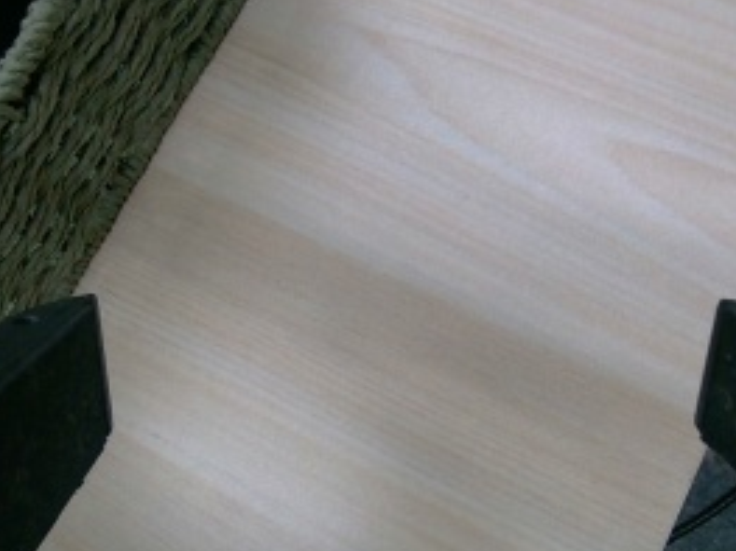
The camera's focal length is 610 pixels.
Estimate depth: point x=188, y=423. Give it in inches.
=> Approximately 7.3 inches.
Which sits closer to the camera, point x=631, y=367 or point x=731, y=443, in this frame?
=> Point x=731, y=443.
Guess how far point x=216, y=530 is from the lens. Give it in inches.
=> Approximately 7.1 inches.
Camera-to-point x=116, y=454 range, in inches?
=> Approximately 7.4 inches.
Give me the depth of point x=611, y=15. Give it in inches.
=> Approximately 7.6 inches.
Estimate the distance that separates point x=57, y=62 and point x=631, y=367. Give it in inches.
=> Approximately 6.8 inches.
